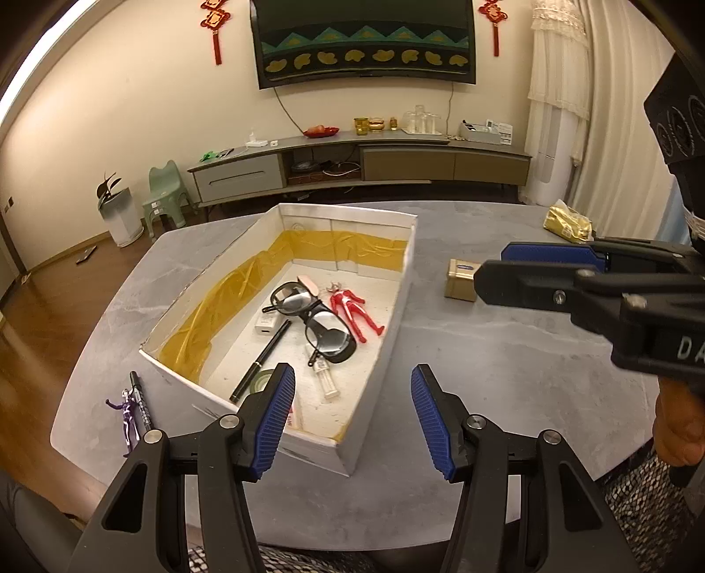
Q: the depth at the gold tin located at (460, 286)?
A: 37.9 centimetres.
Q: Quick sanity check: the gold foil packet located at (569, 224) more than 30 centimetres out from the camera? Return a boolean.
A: True
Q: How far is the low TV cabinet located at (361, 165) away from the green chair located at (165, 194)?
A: 138.7 centimetres.
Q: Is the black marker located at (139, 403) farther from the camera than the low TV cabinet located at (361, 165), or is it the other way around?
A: The low TV cabinet.
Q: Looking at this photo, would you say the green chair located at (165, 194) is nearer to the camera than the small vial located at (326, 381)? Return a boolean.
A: False
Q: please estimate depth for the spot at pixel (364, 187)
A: 179.5 centimetres.
